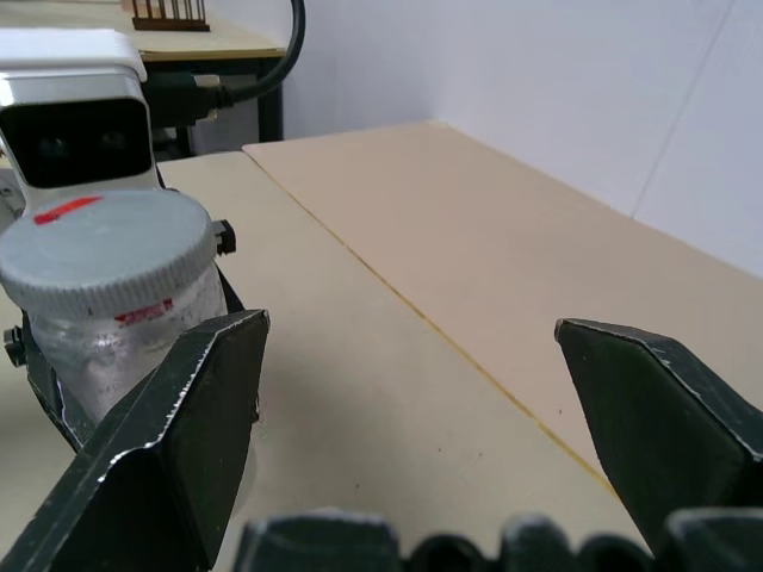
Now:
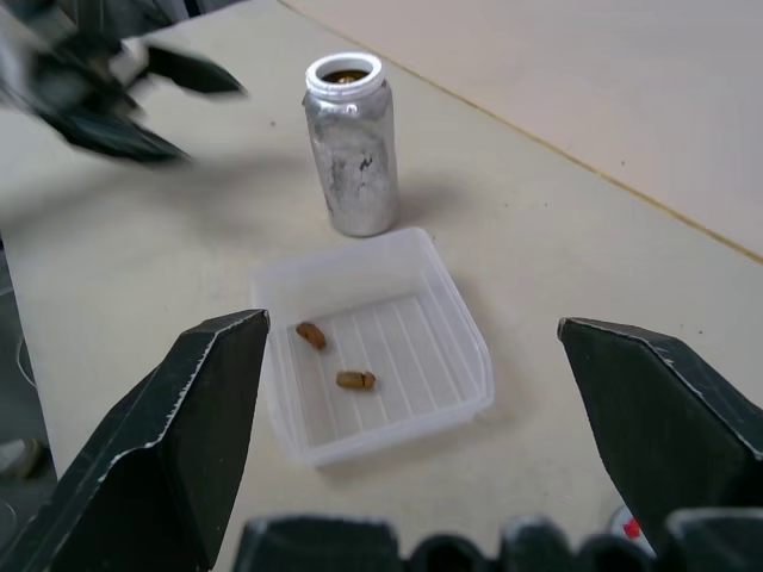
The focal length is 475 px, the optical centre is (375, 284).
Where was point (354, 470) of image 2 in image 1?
out of view
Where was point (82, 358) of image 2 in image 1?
out of view
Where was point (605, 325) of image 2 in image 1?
on the gripper
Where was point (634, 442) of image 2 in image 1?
on the gripper
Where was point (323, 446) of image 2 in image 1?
out of view
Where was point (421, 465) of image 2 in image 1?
out of view
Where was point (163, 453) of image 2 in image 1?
on the gripper
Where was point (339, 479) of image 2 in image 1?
out of view
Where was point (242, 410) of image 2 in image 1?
on the gripper
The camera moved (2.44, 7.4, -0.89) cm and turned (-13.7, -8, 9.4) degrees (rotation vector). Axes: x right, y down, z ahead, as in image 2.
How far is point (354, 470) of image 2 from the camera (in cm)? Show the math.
Match in image 1: out of view, so can't triangulate
Depth by eye ≈ 22.8 cm
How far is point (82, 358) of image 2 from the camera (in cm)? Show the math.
Match in image 1: out of view, so can't triangulate
Depth by eye ≈ 28.8 cm
